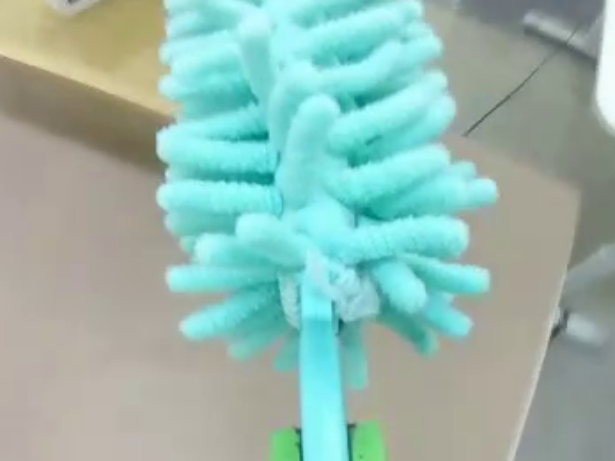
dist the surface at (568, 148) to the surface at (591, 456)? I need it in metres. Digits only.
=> 0.91
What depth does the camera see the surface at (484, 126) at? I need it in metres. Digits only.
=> 1.81
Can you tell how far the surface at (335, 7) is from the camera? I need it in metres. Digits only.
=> 0.14
